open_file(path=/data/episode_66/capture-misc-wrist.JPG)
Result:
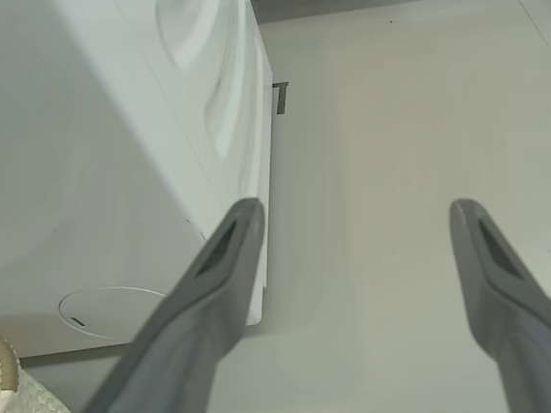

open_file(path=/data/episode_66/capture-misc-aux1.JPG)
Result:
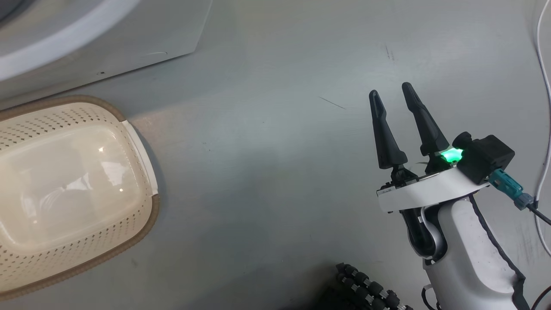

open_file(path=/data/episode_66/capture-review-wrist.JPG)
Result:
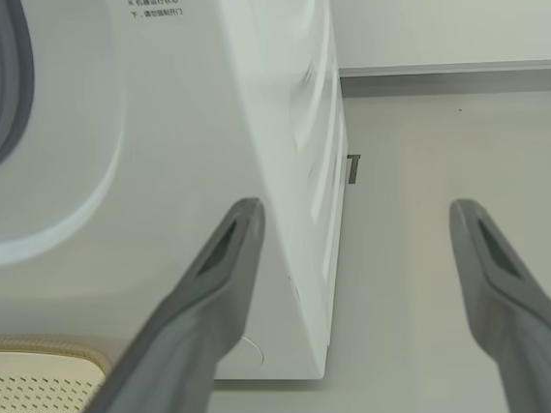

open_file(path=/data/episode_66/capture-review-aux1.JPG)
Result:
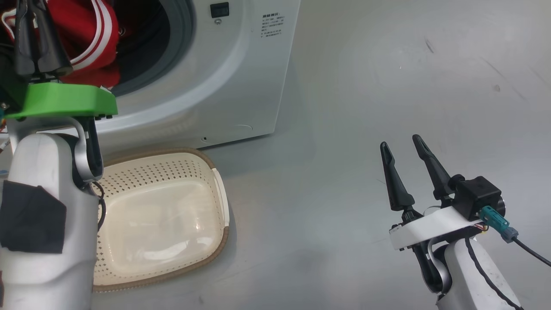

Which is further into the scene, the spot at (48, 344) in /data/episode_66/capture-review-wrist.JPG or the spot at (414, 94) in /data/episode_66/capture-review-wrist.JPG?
the spot at (414, 94) in /data/episode_66/capture-review-wrist.JPG
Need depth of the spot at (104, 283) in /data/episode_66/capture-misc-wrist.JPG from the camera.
41.1 cm
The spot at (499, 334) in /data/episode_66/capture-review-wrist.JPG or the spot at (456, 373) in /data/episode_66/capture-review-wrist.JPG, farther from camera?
the spot at (456, 373) in /data/episode_66/capture-review-wrist.JPG
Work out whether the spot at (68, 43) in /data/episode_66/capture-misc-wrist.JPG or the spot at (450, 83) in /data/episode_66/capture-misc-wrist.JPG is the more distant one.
the spot at (450, 83) in /data/episode_66/capture-misc-wrist.JPG
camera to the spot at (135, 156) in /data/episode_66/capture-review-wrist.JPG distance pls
33.2 cm
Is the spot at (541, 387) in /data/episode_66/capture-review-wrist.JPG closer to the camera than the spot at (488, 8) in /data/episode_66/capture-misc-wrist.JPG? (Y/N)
Y
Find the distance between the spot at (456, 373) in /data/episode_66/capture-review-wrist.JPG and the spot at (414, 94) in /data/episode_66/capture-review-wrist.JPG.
63.8 cm
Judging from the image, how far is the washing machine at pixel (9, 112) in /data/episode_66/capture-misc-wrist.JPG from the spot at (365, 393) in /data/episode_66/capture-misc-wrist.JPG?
35.8 cm
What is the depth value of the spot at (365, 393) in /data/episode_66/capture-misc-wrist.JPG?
43.8 cm
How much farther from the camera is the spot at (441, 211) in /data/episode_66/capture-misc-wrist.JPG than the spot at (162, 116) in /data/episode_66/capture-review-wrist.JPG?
24.6 cm
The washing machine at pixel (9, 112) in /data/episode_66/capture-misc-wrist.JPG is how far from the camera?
28.0 cm
